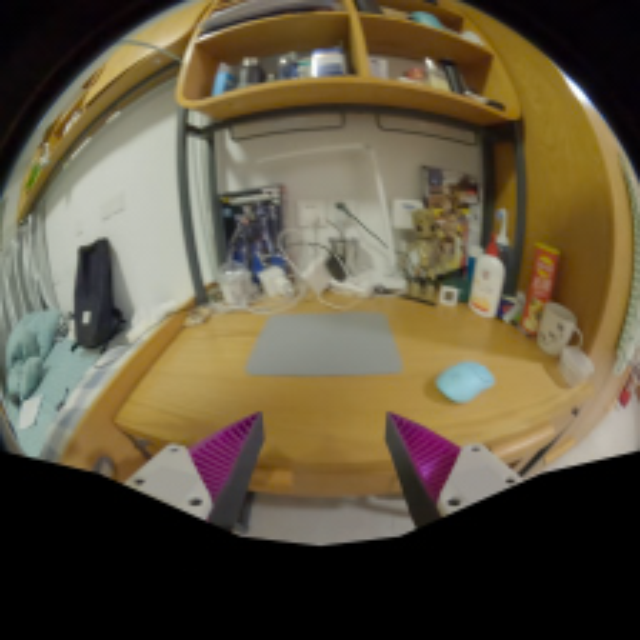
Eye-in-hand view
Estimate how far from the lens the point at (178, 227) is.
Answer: ~696 mm
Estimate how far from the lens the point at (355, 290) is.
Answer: ~637 mm
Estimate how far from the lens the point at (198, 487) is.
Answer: ~68 mm
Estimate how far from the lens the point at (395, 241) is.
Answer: ~686 mm
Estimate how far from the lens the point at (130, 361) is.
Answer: ~356 mm
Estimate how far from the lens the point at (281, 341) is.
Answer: ~469 mm
